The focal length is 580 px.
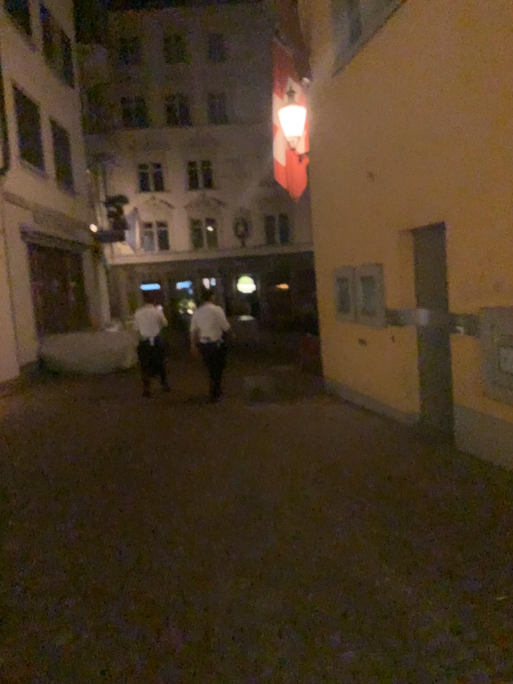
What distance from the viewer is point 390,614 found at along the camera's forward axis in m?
2.61

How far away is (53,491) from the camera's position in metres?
4.30

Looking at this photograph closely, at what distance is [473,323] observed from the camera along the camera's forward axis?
4.52m

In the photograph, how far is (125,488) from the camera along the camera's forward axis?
14.3 ft

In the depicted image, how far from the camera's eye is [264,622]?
260cm

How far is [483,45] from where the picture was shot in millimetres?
4207

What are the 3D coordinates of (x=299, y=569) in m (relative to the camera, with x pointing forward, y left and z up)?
(3.09, -0.24, -1.26)

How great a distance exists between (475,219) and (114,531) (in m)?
3.40

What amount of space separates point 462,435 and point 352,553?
200cm

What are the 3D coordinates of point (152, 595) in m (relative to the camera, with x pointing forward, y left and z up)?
(2.86, 0.51, -1.30)

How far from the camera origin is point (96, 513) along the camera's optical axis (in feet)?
12.9

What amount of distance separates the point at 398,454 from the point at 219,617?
273cm

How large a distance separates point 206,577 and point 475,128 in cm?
369

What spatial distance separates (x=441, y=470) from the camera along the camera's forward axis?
4434mm

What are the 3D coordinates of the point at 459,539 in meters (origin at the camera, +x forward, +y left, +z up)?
(3.28, -1.17, -1.17)

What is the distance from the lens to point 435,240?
4793mm

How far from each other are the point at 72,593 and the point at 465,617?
6.23ft
